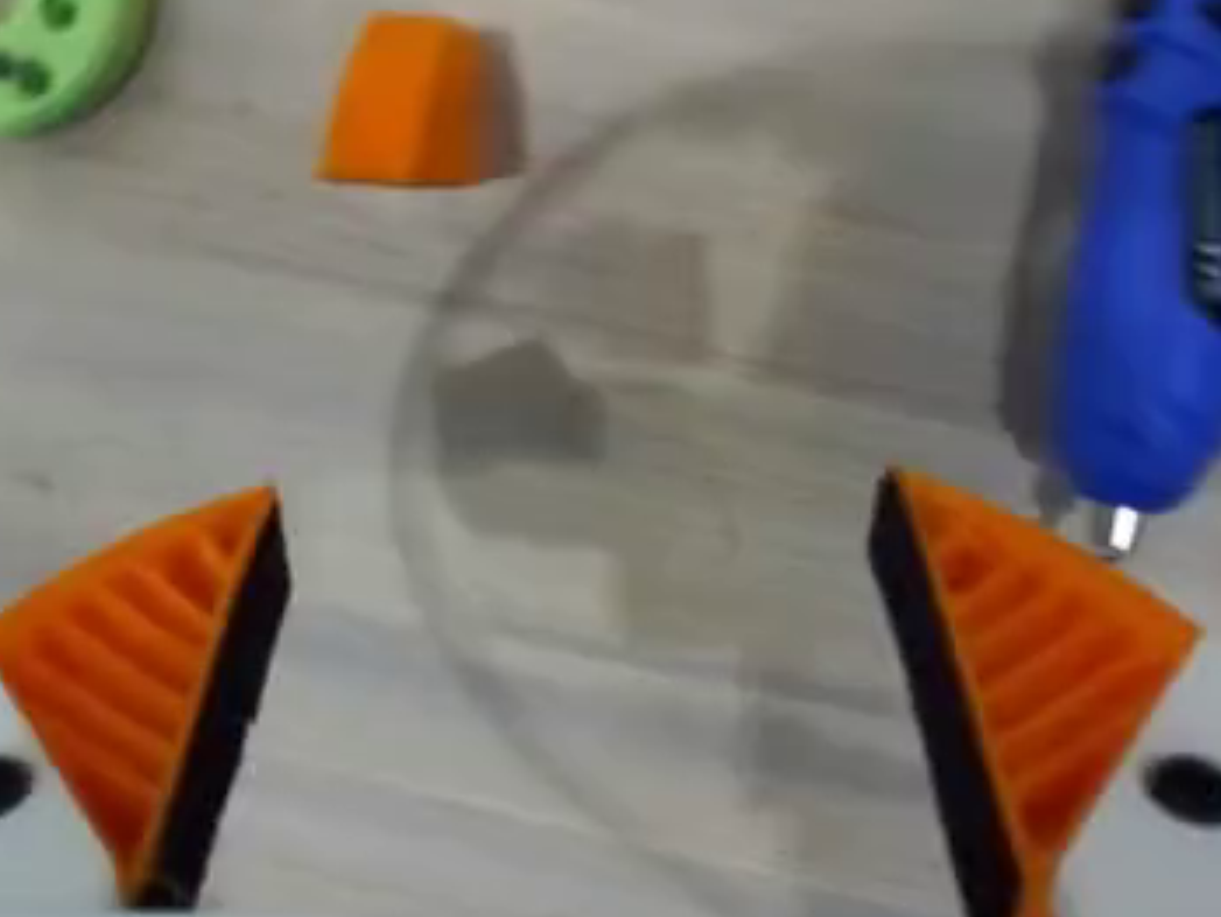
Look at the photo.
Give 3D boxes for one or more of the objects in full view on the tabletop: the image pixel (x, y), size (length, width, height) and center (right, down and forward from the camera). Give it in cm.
- orange plastic block: [414, 106], [3.5, 2.7, 8.6], [-4.3, -8.4, 30.1] cm

